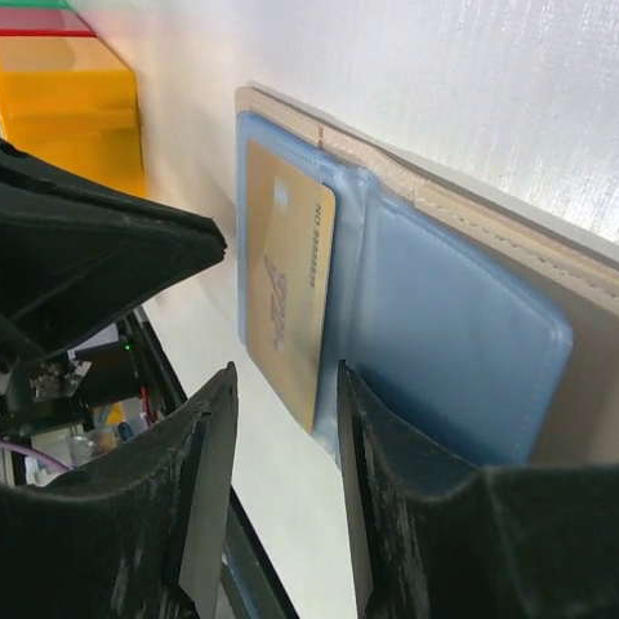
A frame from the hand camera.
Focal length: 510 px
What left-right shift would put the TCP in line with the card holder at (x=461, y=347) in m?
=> Right: 0.037 metres
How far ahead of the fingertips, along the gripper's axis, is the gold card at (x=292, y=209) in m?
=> 0.037 metres
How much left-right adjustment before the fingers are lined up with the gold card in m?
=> Right: 0.002 metres
